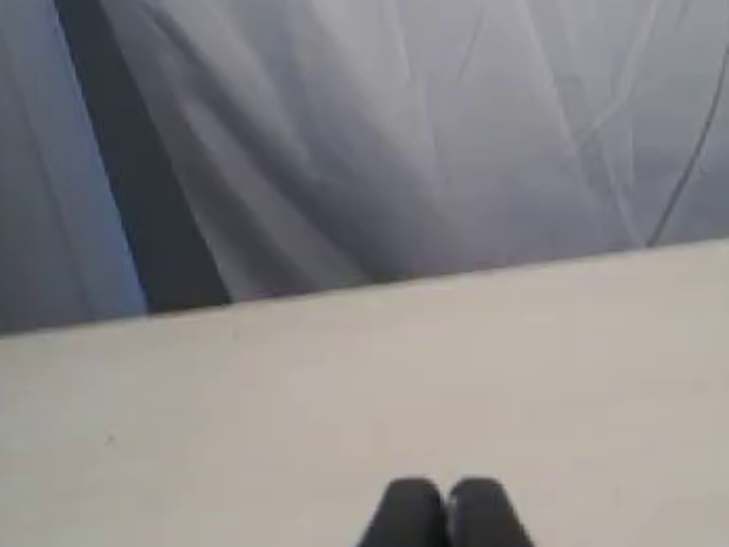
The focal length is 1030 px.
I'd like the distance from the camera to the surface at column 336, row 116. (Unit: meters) 0.841 meters
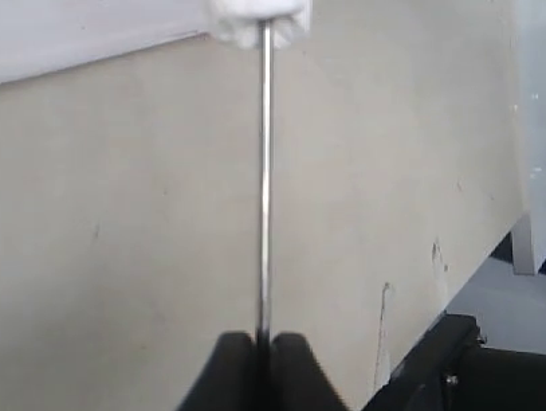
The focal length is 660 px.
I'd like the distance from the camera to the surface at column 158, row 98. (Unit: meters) 0.260 meters
